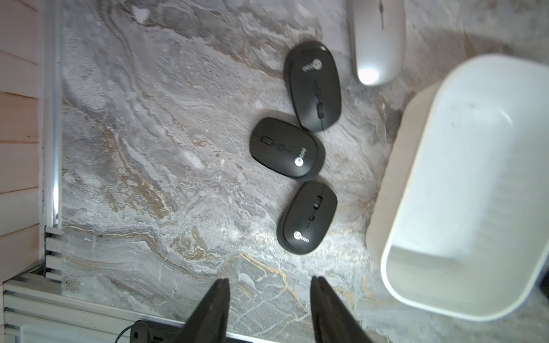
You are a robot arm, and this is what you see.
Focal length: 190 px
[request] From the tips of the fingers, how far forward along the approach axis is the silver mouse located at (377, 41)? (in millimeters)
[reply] 190
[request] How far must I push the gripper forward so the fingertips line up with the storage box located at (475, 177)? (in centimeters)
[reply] 15.7
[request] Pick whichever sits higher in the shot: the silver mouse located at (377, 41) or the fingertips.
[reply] the silver mouse located at (377, 41)
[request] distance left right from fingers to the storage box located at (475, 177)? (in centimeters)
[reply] right: 26.6
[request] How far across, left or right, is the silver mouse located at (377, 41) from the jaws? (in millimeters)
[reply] right: 120
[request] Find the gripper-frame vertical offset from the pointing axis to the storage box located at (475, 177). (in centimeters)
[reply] down: 2.6
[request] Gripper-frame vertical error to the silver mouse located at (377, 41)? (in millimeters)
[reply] up: 116
